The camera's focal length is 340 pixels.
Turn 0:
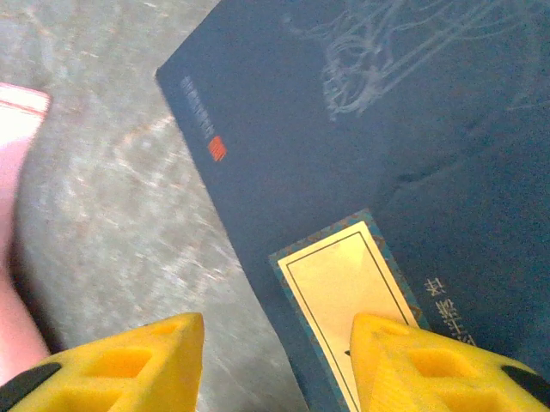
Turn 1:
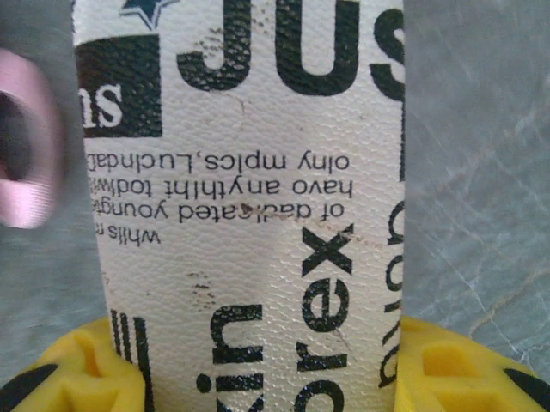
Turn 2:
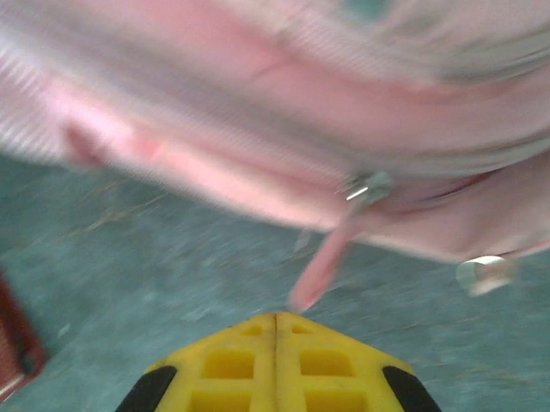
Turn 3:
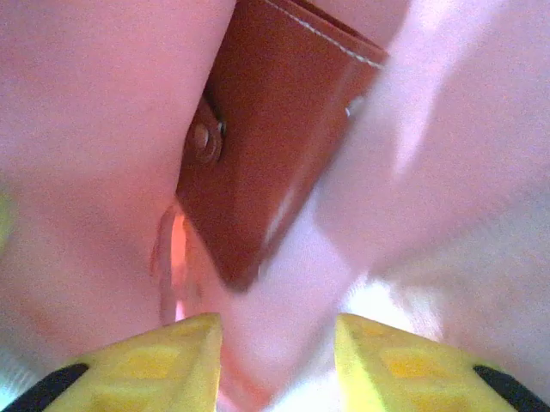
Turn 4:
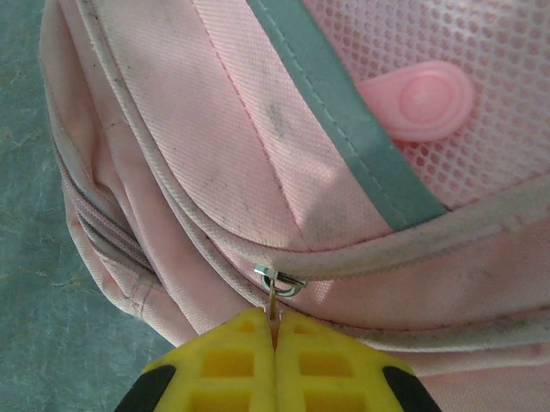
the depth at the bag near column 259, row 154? 86 mm
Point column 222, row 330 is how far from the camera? 78 mm
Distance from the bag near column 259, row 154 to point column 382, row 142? 31 mm
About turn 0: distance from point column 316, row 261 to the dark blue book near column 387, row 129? 45 mm
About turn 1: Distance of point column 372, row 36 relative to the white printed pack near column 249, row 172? 30 mm
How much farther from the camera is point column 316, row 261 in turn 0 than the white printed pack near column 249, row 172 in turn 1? 51 mm
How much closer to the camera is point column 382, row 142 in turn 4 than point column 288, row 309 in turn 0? 46 mm
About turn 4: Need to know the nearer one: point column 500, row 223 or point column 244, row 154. point column 500, row 223
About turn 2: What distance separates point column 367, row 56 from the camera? 151 mm
